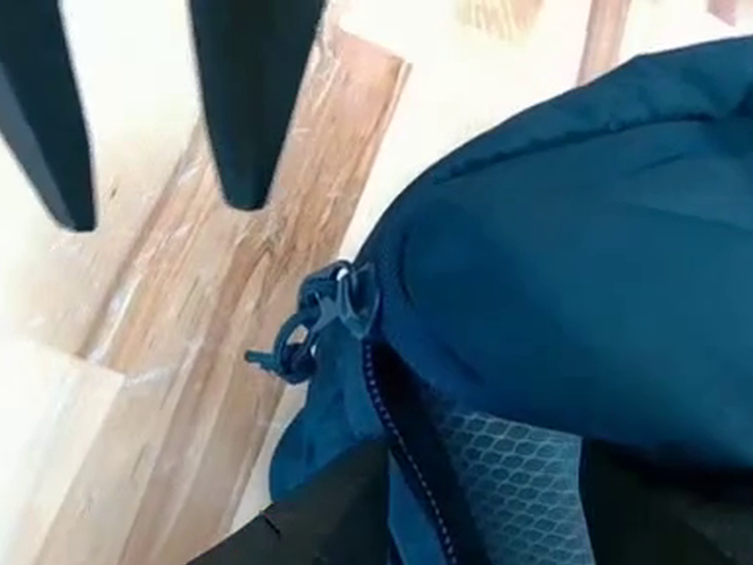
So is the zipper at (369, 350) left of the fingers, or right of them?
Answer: left
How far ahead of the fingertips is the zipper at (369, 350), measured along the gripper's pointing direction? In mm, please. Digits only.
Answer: 14
